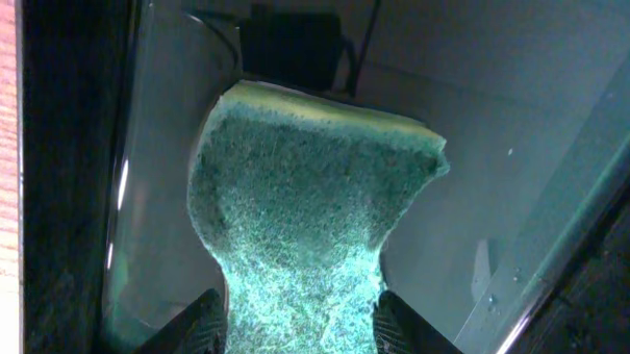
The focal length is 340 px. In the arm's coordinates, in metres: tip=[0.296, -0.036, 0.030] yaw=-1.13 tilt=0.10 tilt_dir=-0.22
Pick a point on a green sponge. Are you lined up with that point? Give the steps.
Green sponge: at (310, 172)
Spot straight below the gripper: (295, 285)
Error right in the picture ≈ 0.004 m
Error up in the picture ≈ 0.037 m
Picture right, in the arm's axes = (cos(yaw), sin(yaw)) = (cos(-1.13), sin(-1.13)) = (0.427, -0.904)
Picture up, in the arm's axes = (-sin(yaw), cos(yaw)) = (0.904, 0.427)
Move = error right · picture right + error up · picture up = 0.004 · (0.427, -0.904) + 0.037 · (0.904, 0.427) = (0.035, 0.012) m
Target = tip + move = (0.296, -0.036) + (0.035, 0.012) = (0.331, -0.024) m
Length of the move = √(0.035² + 0.012²) = 0.037 m
Lined up (within 0.02 m)? 0.037 ≥ 0.02, so no
